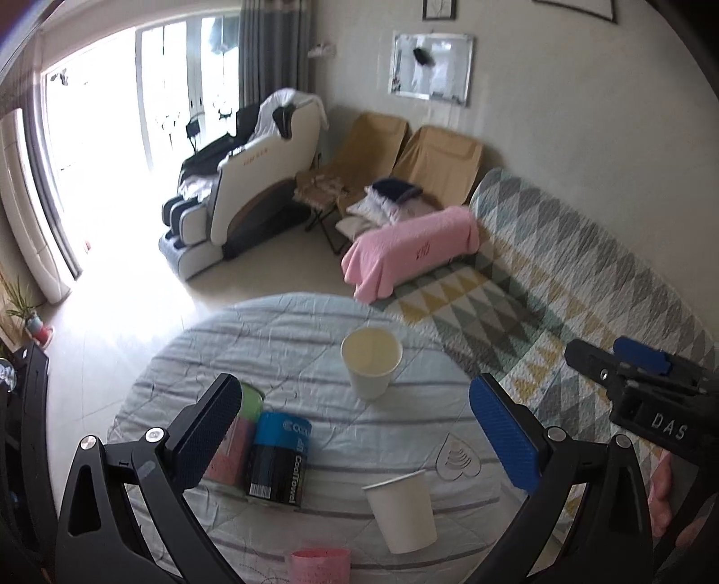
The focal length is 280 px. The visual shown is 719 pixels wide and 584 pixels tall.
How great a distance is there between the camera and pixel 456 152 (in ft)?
4.113

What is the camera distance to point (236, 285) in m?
1.608

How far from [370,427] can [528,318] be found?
972 millimetres

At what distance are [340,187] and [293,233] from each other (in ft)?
1.757

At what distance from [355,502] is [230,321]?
0.353 meters

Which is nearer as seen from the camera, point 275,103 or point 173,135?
point 275,103

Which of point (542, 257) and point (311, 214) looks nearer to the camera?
point (542, 257)

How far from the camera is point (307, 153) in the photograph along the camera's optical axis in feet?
6.053

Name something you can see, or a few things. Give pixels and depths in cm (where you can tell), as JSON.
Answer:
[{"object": "dark can", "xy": [280, 458], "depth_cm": 25.0}, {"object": "pink basket", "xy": [320, 565]}, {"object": "round desk", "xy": [216, 346], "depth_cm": 41.4}]

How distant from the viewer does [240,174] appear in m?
1.434

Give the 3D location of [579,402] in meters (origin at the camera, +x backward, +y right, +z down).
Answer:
(-0.669, 0.793, 0.372)

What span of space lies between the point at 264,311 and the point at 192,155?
6.171ft

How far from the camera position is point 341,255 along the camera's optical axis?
6.122 feet

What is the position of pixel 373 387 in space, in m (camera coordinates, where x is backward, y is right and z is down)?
(-0.331, 0.025, 0.114)

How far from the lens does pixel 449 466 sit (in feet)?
0.958

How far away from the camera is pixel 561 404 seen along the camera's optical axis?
26.52 inches

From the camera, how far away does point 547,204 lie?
36.53 inches

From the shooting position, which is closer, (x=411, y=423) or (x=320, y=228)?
(x=411, y=423)
